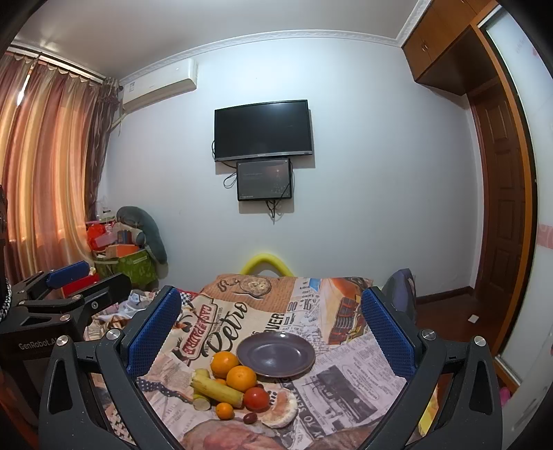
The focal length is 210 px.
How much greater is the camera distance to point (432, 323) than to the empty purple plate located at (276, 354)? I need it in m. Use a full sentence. The front-to-back separation from the empty purple plate located at (276, 354) back to point (432, 323) is 0.74 m.
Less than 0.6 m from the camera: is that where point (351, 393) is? yep
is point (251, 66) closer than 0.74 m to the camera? nope
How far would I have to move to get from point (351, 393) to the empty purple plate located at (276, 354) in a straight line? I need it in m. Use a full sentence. The actual distance between point (351, 393) and the empty purple plate located at (276, 354) is close to 0.21 m.
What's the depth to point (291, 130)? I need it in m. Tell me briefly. Point (291, 130) is at a depth of 1.42 m.
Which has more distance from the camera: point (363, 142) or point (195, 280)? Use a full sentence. Given point (195, 280) and point (363, 142), the farther one from the lens is point (195, 280).
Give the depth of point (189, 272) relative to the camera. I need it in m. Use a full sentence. Seen from the camera, point (189, 272) lies at a depth of 1.73 m.
